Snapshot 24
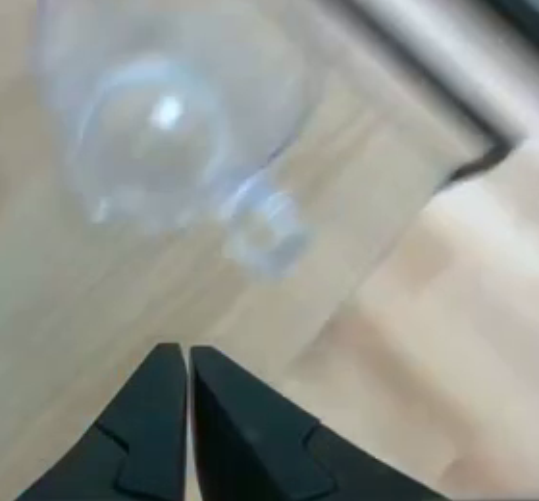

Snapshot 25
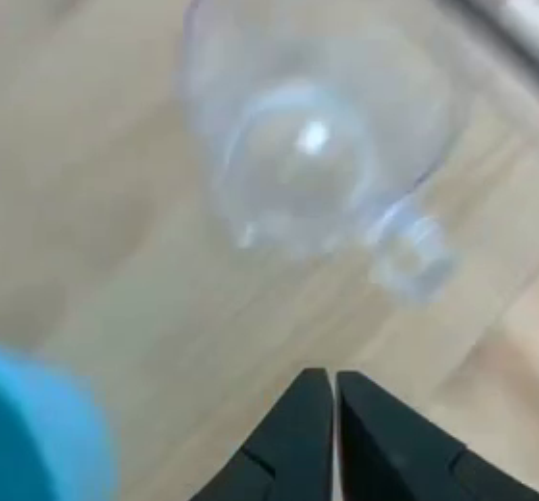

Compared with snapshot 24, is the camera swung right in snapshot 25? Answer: no
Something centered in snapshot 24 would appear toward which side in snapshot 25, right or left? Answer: right
